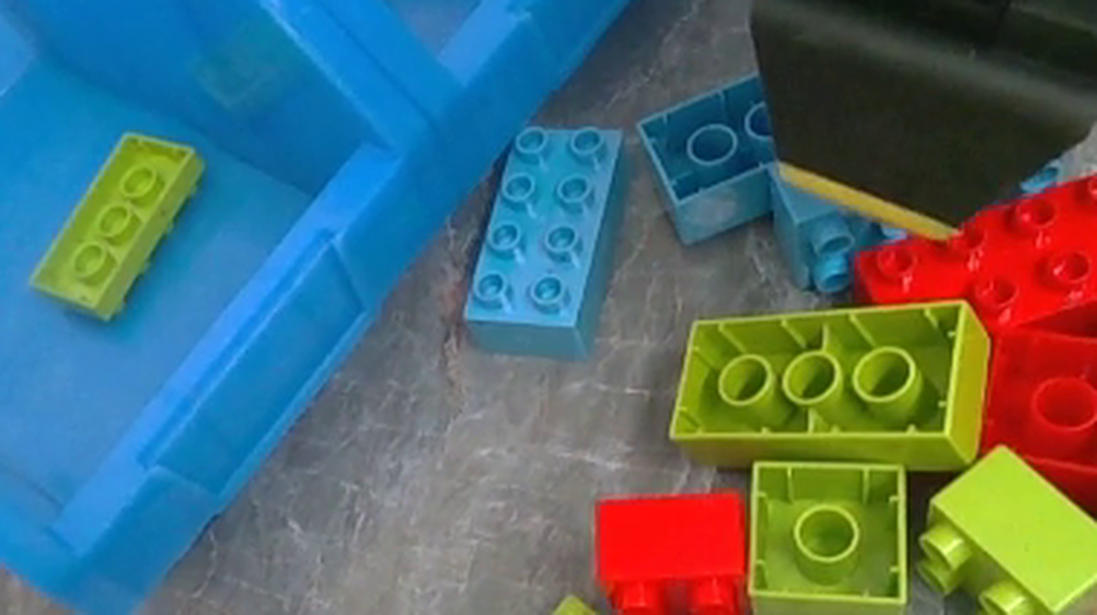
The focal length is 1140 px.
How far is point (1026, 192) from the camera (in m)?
0.27
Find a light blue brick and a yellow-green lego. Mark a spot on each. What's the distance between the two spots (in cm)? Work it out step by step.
Light blue brick: pixel (544, 267), depth ≈ 30.6 cm
Yellow-green lego: pixel (881, 385), depth ≈ 25.7 cm
Offset in the image plane ≈ 7.7 cm
Depth offset = 30.6 - 25.7 = 4.9 cm
Distance = √(offset in the image plane² + depth offset²) = √(7.7² + 4.9²) = 9.1 cm
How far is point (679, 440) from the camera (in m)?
0.27
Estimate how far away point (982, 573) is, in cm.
23.2
